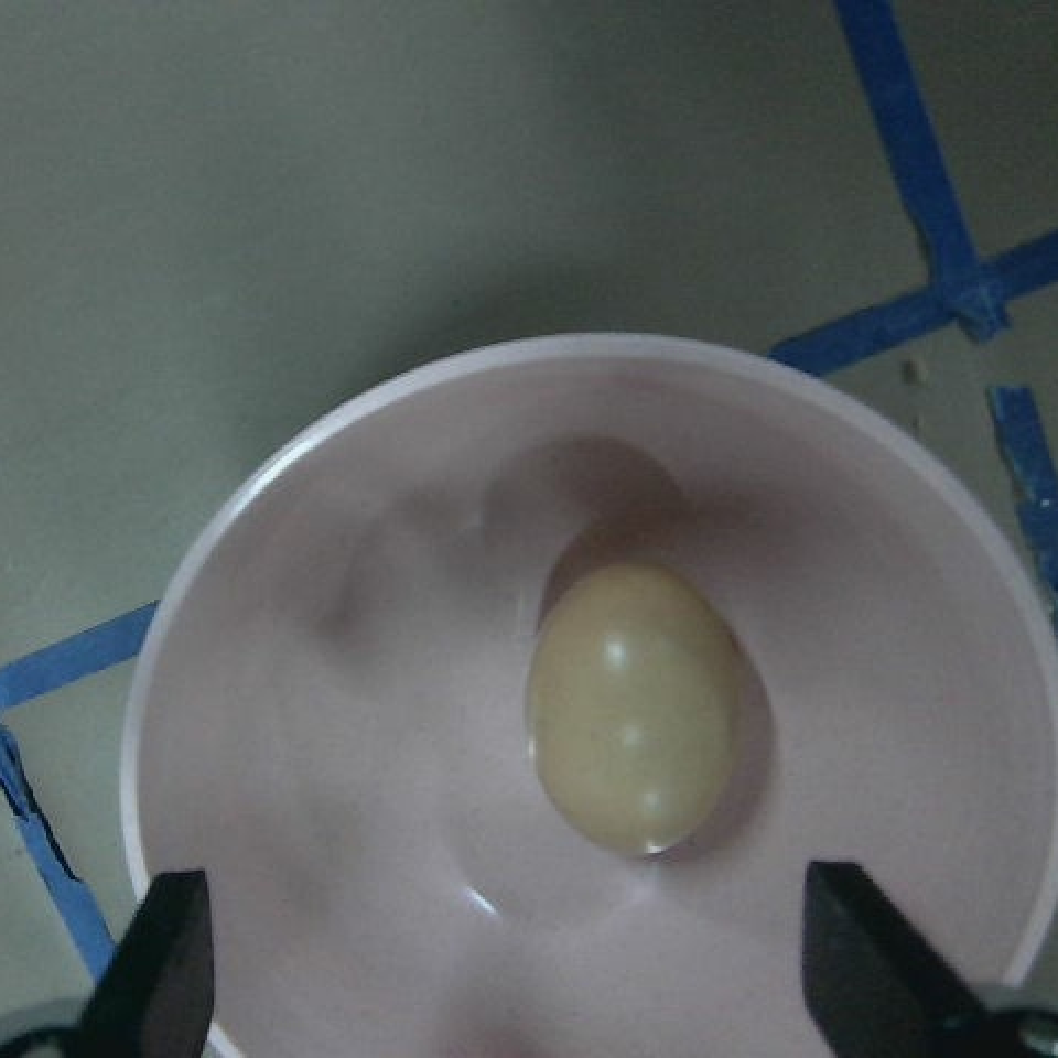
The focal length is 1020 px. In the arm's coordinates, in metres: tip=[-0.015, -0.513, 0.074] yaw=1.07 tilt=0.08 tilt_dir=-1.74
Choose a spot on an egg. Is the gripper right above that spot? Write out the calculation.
Egg: at (638, 662)
Where the gripper would land: (501, 749)
Offset right in the image: about 0.025 m
Offset up in the image: about 0.029 m
Image right, in the arm's axes = (cos(yaw), sin(yaw)) = (cos(1.07), sin(1.07)) = (0.480, 0.877)
Image up, in the arm's axes = (-sin(yaw), cos(yaw)) = (-0.877, 0.480)
Move = offset right * image right + offset up * image up = 0.025 * (0.480, 0.877) + 0.029 * (-0.877, 0.480) = (-0.013, 0.036) m
Target = tip + move = (-0.015, -0.513) + (-0.013, 0.036) = (-0.028, -0.477) m
Distance to move = sqrt((-0.013)^2 + 0.036^2) = 0.038 m
Lined up (within 0.02 m)? 0.038 >= 0.02, so no
